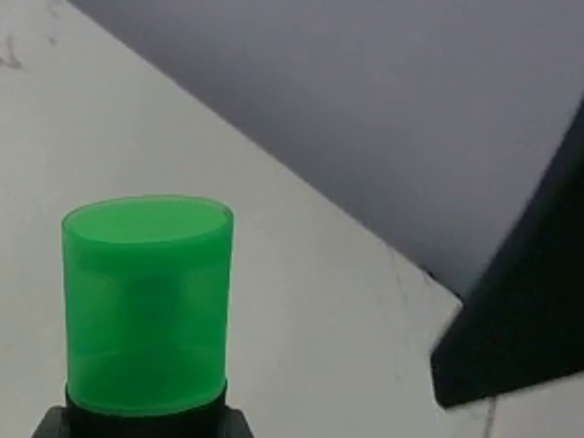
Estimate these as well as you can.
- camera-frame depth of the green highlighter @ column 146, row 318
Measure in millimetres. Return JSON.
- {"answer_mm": 116}
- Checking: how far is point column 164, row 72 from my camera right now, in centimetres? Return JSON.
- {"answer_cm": 69.6}
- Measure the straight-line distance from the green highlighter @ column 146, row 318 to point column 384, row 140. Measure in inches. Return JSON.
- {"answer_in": 22.6}
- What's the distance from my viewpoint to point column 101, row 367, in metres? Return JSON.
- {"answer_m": 0.120}
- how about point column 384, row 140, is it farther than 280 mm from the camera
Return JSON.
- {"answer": true}
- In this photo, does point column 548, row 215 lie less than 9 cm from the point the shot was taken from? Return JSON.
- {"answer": false}
